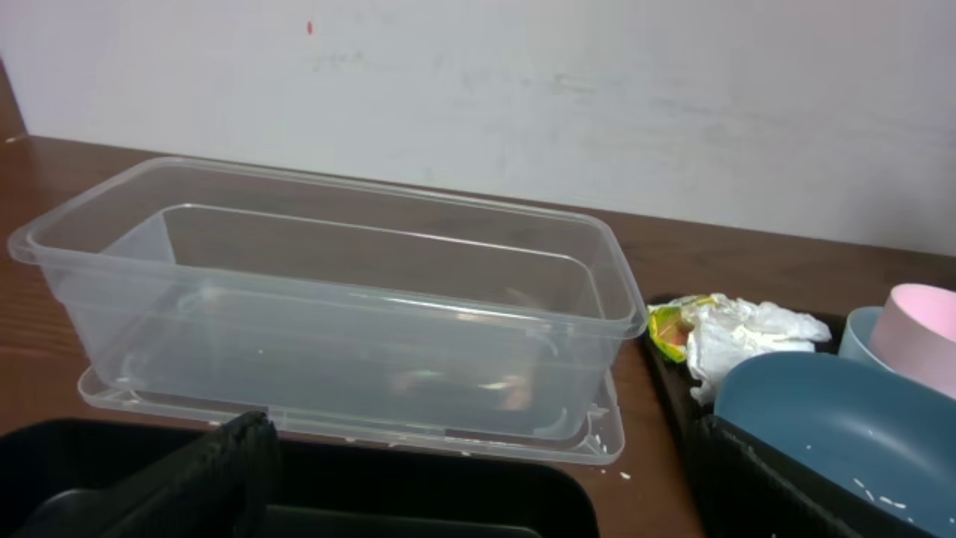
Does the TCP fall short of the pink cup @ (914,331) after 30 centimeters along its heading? nope
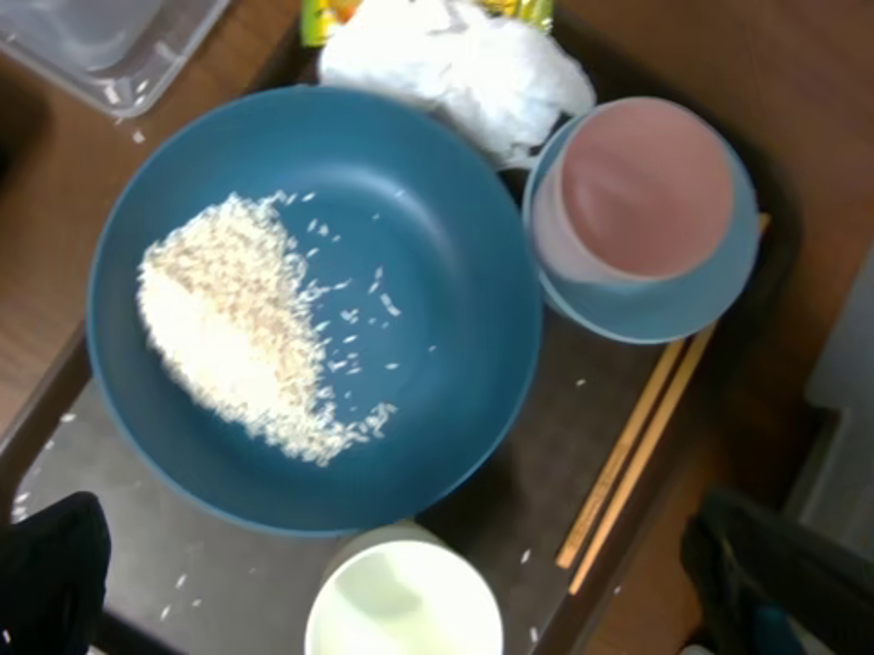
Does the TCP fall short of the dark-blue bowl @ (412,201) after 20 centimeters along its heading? yep
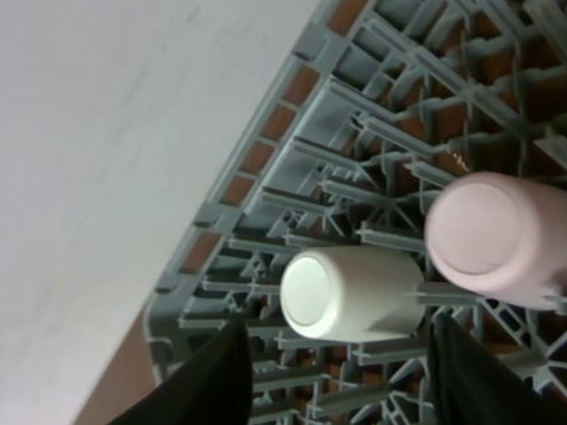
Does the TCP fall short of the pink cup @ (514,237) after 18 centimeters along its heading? nope
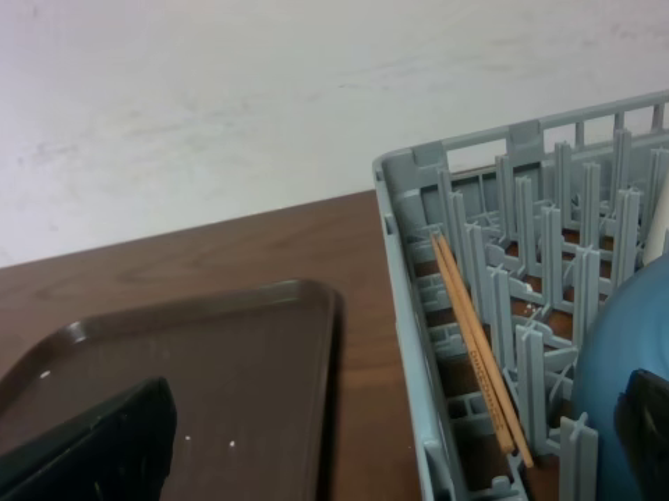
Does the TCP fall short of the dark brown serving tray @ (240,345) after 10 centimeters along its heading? yep
